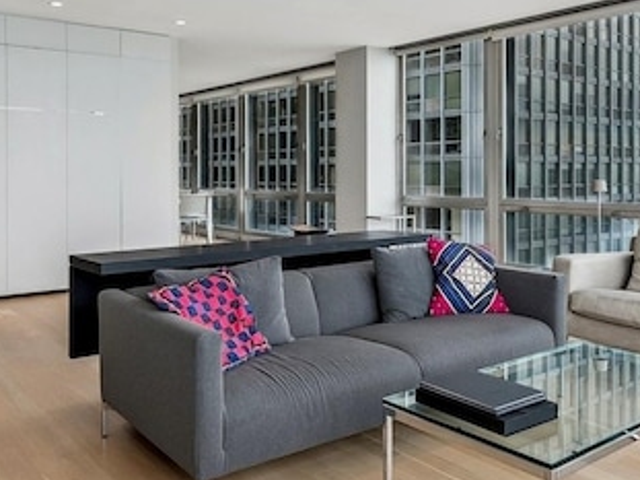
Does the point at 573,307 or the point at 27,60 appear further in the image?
the point at 27,60

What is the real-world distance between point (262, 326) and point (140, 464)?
741mm

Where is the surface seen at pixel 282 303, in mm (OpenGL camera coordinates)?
(-177, -285, -3060)

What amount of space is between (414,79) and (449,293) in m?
4.49

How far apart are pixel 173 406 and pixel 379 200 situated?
5.42 m

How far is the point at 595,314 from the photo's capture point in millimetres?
4240

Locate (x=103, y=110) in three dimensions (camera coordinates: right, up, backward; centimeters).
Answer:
(-213, 128, -626)

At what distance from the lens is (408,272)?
3521 millimetres

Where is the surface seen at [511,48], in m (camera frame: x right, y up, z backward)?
(1.84, 1.87, -6.35)

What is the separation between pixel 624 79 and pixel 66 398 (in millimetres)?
4854

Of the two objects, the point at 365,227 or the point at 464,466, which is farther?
the point at 365,227

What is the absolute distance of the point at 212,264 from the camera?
3.38 meters

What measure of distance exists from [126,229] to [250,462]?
4599 millimetres

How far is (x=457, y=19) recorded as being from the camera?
6046mm

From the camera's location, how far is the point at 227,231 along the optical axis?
10.4m

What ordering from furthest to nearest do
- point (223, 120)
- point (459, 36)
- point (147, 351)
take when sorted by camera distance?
point (223, 120) > point (459, 36) > point (147, 351)

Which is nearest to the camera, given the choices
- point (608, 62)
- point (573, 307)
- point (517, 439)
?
point (517, 439)

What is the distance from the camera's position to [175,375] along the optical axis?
234 centimetres

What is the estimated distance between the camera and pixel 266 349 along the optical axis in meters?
2.83

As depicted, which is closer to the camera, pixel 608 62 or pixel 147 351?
pixel 147 351

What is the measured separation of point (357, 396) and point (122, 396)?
97cm

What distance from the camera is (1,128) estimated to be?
5.67 m

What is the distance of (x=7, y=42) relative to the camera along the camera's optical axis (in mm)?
5636
